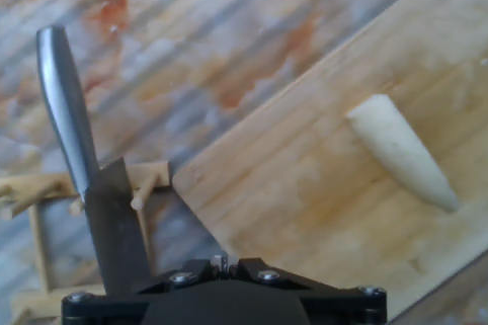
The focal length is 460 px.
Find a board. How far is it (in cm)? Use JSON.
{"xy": [288, 189], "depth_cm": 41.8}
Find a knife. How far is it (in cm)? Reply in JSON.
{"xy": [103, 187], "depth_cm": 35.9}
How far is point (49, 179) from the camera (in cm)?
41.2
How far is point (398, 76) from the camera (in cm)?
40.8
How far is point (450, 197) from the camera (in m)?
0.41
